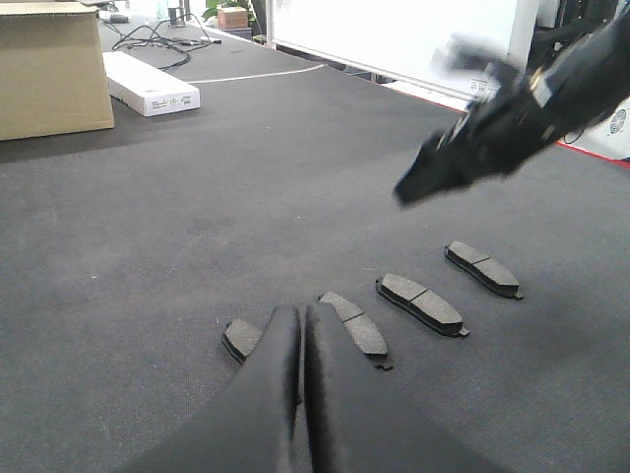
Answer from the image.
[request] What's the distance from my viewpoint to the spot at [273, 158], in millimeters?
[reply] 905 millimeters
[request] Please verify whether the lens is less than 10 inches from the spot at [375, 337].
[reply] No
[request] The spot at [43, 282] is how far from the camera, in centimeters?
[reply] 55.3 centimeters
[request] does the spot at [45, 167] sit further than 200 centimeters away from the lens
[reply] No
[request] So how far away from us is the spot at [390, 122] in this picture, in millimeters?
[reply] 1110 millimeters
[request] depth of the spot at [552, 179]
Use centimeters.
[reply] 83.2 centimeters
